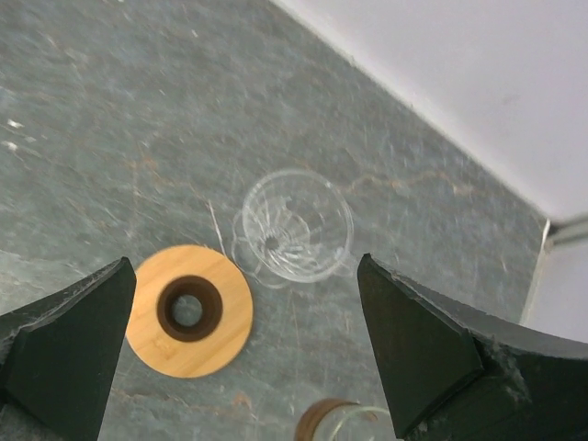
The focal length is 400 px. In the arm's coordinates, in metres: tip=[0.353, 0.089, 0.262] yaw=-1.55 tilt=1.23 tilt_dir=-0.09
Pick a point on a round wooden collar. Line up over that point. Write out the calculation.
Round wooden collar: pixel (185, 351)
Spot straight below the gripper: (174, 319)
Offset right in the image: about 0.008 m
Offset up in the image: about -0.028 m
Image right, in the arm's axes = (cos(yaw), sin(yaw)) = (cos(-1.55), sin(-1.55)) = (0.021, -1.000)
Image up, in the arm's axes = (-sin(yaw), cos(yaw)) = (1.000, 0.021)
Move = offset right * image right + offset up * image up = 0.008 * (0.021, -1.000) + (-0.028) * (1.000, 0.021) = (-0.028, -0.009) m
Target = tip + move = (0.353, 0.089) + (-0.028, -0.009) = (0.325, 0.080) m
Length of the move = sqrt((-0.028)^2 + (-0.009)^2) = 0.029 m
Lined up before moving (within 0.02 m)? 0.029 >= 0.02, so no
